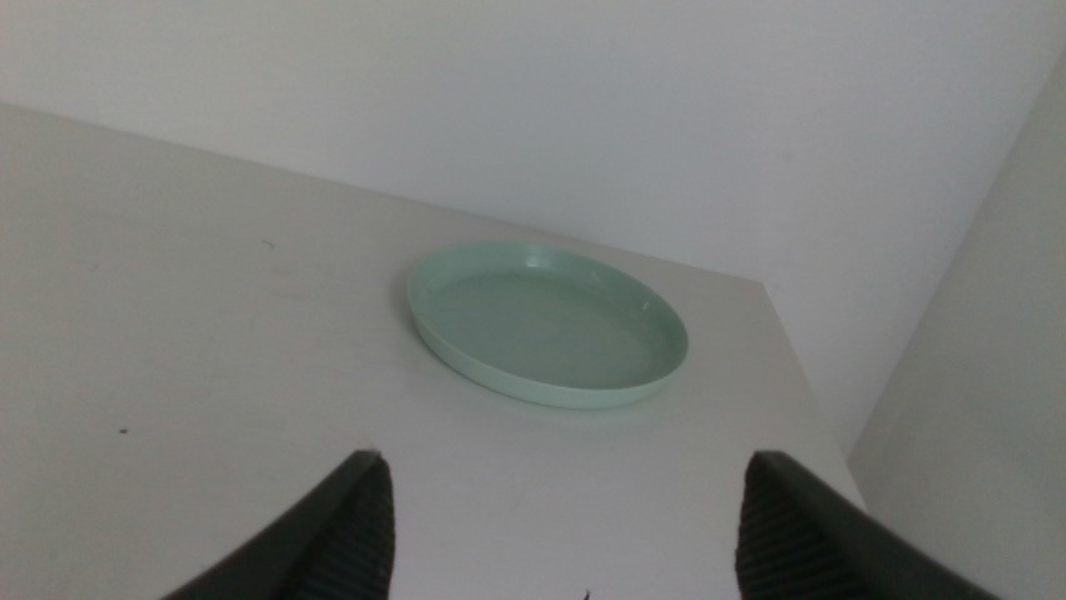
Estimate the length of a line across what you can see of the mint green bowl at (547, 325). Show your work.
Real span ≈ 18.2 cm
Edge pixels: (407, 287), (680, 362)
Apparent span = √((680 − 407)² + (362 − 287)²) = 283 px
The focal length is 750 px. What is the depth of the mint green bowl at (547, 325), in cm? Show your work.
Depth = focal length × real span ÷ apparent span = 750 × 18.2 ÷ 283 = 48.2 cm
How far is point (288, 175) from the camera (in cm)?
64.5
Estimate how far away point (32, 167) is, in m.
0.55
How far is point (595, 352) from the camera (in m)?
0.49
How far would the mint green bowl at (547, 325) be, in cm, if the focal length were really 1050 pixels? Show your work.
Depth = focal length × real span ÷ apparent span = 1050 × 18.2 ÷ 283 = 67.5 cm
